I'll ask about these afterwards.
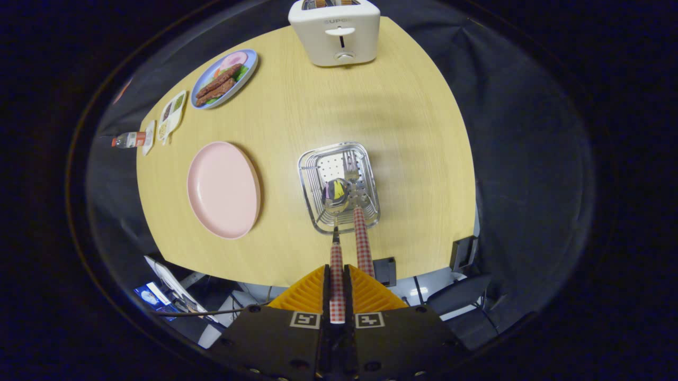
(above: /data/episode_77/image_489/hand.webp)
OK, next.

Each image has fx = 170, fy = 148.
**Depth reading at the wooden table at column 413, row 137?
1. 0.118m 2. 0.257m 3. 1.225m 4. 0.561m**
2. 0.257m

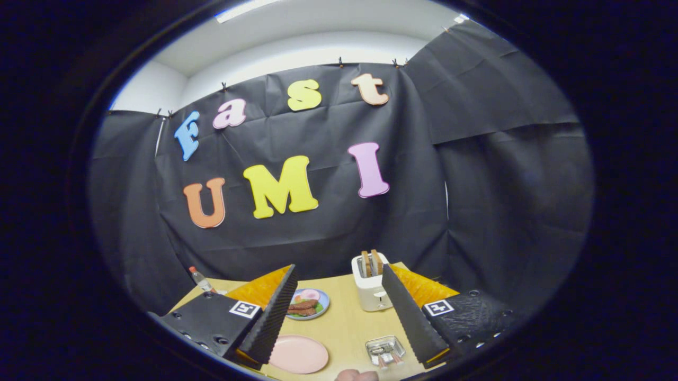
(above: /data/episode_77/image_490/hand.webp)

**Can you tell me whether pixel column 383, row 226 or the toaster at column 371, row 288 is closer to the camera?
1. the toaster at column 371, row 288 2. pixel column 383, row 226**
1. the toaster at column 371, row 288

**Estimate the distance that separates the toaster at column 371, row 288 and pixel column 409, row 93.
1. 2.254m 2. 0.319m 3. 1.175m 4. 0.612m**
3. 1.175m

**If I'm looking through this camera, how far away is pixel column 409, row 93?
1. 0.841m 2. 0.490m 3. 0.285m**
1. 0.841m

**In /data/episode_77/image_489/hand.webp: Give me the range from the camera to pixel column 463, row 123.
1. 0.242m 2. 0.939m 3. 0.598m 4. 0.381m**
1. 0.242m

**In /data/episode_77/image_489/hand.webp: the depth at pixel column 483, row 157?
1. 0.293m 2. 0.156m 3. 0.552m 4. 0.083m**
3. 0.552m

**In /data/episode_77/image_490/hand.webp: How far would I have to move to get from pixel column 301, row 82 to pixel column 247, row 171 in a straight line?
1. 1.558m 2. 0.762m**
2. 0.762m

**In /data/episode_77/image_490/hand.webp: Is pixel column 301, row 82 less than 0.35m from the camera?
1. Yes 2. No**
2. No

